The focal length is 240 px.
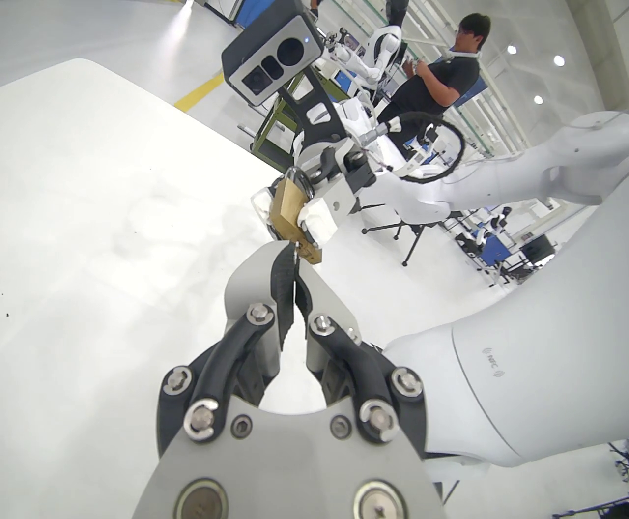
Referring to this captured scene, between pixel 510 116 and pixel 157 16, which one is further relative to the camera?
pixel 510 116

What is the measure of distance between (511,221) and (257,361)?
6072 mm

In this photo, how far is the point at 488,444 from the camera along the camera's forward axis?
0.290 meters

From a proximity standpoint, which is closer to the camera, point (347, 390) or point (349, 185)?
point (347, 390)

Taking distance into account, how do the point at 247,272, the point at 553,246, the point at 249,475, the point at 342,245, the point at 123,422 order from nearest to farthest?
the point at 249,475 → the point at 247,272 → the point at 123,422 → the point at 342,245 → the point at 553,246

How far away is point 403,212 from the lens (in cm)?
47.1

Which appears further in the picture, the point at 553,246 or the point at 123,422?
the point at 553,246

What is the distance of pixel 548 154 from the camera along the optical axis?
0.342m

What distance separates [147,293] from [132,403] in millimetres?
112

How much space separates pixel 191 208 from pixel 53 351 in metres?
0.254

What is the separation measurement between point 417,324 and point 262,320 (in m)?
2.362

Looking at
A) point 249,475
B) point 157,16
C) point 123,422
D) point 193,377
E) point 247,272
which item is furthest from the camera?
point 157,16

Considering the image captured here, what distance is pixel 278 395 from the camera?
0.284 meters

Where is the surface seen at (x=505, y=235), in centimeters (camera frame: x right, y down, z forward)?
(405.7, -53.0, 438.6)

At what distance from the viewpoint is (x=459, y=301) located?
3.130 metres

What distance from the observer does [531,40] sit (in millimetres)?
3335

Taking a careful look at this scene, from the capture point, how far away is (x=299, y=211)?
13.0 centimetres

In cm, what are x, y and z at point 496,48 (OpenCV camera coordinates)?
(355.2, -381.0, 372.3)

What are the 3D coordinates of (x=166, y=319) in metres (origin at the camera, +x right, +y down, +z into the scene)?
(-0.146, 0.063, 0.258)

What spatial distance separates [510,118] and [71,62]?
6.433 m

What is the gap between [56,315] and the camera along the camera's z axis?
7.83 inches

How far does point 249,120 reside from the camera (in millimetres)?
2423

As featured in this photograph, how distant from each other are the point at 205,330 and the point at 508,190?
52.5 cm
